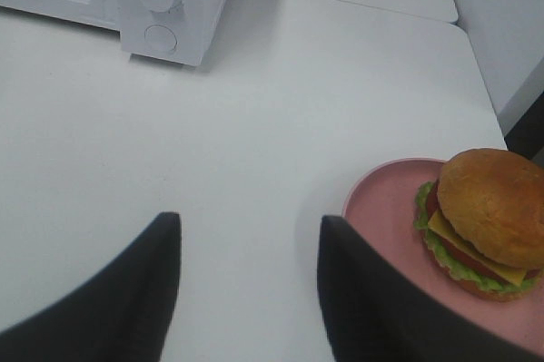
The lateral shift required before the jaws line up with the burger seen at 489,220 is 18.8 cm to the right.
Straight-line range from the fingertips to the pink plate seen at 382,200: 33.8 cm.
